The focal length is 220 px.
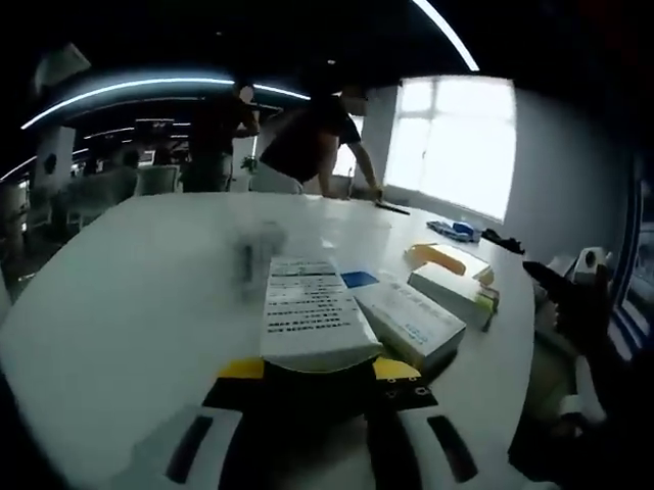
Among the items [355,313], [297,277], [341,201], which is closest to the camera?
[355,313]

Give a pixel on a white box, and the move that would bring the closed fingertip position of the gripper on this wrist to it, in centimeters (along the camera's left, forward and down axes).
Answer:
(312,311), offset (0.3, -1.9, -2.4)

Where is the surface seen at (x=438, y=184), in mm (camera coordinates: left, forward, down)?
(-1465, 2353, -941)

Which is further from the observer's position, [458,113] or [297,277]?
[458,113]

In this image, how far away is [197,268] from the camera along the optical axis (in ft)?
0.794

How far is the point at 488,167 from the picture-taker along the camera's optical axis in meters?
1.737

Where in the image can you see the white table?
(133, 286)

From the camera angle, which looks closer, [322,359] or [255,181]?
[322,359]

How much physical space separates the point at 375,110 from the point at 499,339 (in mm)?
3802

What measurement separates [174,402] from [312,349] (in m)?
0.102

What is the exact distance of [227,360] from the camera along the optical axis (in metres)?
0.132

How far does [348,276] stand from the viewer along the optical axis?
221mm

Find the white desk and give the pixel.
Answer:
(123,307)

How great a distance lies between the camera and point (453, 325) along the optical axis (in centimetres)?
15.9

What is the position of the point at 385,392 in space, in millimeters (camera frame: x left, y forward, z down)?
(-23, 68, 51)

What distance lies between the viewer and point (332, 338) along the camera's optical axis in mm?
87

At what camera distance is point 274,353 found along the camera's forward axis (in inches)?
3.12

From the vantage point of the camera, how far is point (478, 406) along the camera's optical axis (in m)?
0.105

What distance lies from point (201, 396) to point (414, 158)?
3185 mm

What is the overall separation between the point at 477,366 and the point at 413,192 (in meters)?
2.938
